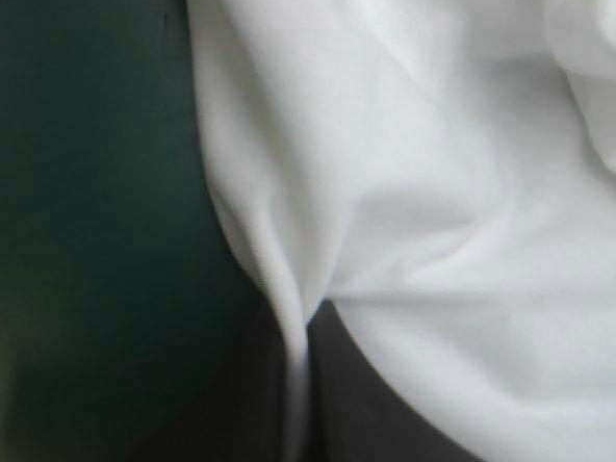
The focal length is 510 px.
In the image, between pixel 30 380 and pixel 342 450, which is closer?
pixel 342 450

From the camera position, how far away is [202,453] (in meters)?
0.06

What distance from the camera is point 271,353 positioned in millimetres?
92

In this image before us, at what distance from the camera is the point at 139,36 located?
112 millimetres

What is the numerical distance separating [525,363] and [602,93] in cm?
7.1

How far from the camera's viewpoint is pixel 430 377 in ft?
0.42

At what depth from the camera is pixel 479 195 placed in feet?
0.42

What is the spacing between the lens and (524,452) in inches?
5.26

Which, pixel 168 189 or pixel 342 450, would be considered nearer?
pixel 342 450

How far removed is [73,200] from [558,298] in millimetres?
118

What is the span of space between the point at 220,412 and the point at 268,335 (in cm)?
2.5

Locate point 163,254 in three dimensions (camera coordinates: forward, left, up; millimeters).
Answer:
(114, 32, -5)

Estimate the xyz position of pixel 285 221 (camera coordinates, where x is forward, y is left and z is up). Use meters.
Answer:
(0.116, 0.005, 0.002)

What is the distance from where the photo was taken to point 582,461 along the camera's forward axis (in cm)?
13.7

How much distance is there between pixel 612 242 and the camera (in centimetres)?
13.6

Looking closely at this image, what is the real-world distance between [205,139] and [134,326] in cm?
4.4

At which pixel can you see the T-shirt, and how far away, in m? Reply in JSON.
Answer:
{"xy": [404, 187], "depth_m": 0.119}
